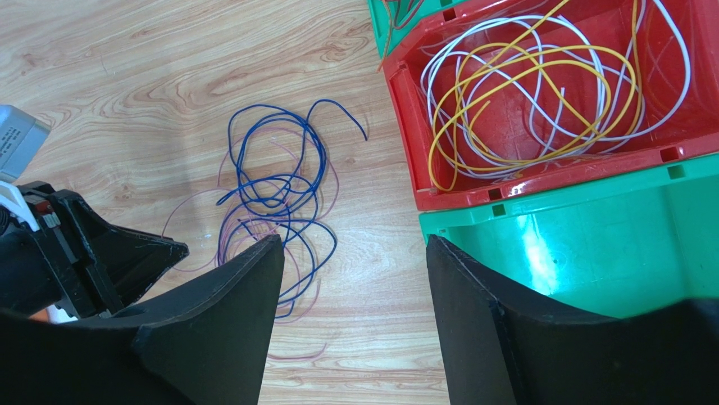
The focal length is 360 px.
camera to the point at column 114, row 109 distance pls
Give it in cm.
Approximately 41 cm

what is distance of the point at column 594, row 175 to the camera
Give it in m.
Approximately 0.20 m

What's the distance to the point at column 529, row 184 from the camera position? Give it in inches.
Approximately 8 in

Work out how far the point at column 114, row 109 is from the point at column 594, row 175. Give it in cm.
Approximately 47 cm

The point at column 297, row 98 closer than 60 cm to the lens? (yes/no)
Yes

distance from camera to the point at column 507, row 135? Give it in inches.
Approximately 11 in

